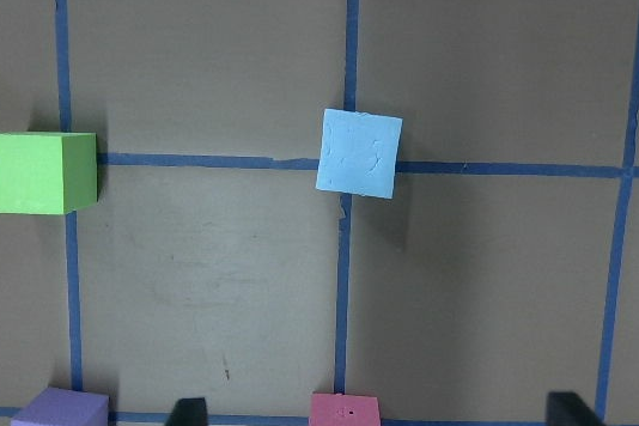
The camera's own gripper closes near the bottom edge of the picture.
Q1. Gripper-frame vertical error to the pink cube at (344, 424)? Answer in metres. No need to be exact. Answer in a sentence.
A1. You'd move 0.15 m down.

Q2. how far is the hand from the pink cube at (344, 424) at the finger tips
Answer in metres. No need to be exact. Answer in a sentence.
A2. The gap is 0.32 m.

